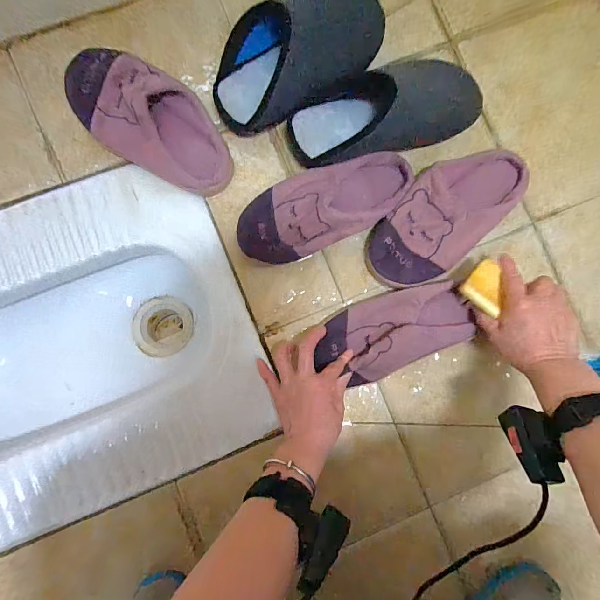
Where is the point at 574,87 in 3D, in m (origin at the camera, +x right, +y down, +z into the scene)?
(0.400, -0.310, 0.532)

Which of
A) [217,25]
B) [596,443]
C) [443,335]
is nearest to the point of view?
[596,443]

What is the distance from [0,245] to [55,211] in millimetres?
87

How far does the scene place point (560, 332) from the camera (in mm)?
401

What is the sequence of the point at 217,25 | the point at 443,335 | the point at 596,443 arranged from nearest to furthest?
the point at 596,443 < the point at 443,335 < the point at 217,25

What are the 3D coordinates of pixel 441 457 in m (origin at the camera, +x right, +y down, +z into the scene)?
(0.194, 0.216, 0.500)

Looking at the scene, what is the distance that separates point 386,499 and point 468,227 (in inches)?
14.97

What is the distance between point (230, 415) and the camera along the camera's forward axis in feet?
1.64

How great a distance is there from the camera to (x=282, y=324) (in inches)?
19.87

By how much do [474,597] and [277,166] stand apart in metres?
0.62

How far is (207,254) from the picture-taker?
508 millimetres

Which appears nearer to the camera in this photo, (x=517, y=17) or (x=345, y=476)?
(x=345, y=476)

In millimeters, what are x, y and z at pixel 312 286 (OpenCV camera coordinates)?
(18, -19, 510)

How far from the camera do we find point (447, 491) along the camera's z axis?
492mm

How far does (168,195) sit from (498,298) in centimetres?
45.2

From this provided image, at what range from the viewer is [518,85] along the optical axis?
0.54 m

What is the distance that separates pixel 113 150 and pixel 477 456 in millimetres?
650

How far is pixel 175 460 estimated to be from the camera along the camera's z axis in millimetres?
490

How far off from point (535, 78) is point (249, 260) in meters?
0.50

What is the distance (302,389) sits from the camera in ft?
1.41

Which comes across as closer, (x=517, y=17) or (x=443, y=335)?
(x=443, y=335)

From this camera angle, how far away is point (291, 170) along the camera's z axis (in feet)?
1.69
